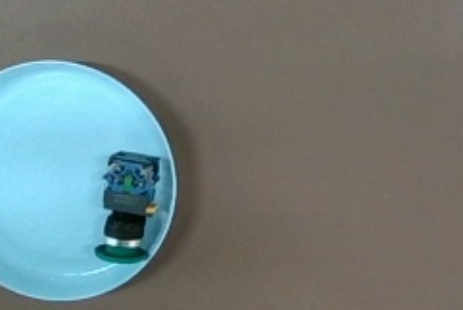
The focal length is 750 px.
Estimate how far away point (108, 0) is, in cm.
56.1
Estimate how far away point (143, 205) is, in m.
0.542
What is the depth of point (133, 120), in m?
0.561
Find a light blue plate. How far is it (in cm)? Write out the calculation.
Position in the image: (31, 135)
Edges: (55, 62), (55, 299)
Size in the image = 299 - 62 = 237 px
Real size ~ 18.1 cm
Depth = focal length * real size / size in the image = 750 * 18.1 / 237 = 57.3 cm
